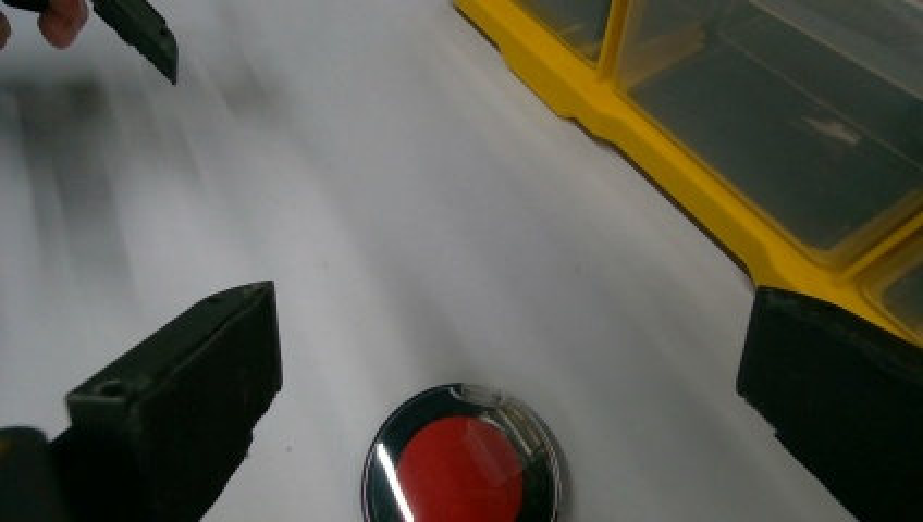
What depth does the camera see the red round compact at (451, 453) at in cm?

15.2

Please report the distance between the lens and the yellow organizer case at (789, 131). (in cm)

14.8

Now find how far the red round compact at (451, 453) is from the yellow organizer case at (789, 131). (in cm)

14.8

